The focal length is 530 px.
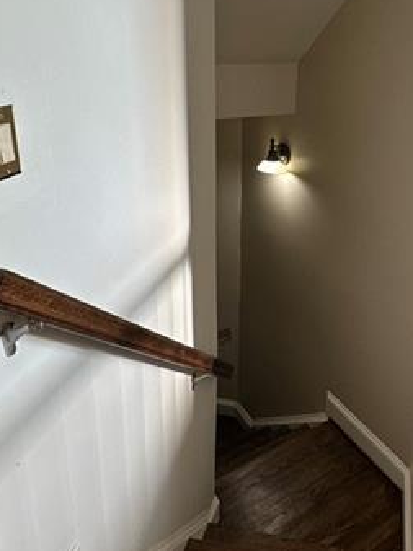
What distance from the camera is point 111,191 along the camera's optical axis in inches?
53.3

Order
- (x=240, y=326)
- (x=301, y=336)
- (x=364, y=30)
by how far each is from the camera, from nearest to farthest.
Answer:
(x=364, y=30) < (x=301, y=336) < (x=240, y=326)

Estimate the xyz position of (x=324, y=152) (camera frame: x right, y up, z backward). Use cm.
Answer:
(69, 73, -297)

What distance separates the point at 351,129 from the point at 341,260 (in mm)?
757

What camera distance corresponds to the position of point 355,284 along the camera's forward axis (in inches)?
112

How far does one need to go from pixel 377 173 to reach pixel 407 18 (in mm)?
734

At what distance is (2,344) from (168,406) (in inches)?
40.3

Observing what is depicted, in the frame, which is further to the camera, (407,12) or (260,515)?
(260,515)

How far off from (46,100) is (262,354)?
3.77 metres

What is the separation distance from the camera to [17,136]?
0.97 metres

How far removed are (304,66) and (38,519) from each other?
2670 mm

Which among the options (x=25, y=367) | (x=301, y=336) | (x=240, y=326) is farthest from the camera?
(x=240, y=326)

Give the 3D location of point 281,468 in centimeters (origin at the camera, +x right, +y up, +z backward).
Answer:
(43, -101, -303)

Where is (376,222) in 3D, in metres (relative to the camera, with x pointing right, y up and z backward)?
(0.84, 0.26, -2.52)

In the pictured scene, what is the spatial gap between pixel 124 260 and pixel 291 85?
2159 mm

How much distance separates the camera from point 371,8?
2.25 meters

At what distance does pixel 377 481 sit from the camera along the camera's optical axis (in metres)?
2.72

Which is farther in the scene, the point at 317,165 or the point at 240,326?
the point at 240,326

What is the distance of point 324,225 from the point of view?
3.14 metres

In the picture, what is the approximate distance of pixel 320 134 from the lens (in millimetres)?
2989

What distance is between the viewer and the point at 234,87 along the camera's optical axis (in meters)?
3.00

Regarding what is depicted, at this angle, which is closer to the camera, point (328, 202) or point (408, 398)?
point (408, 398)

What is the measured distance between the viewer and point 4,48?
90cm
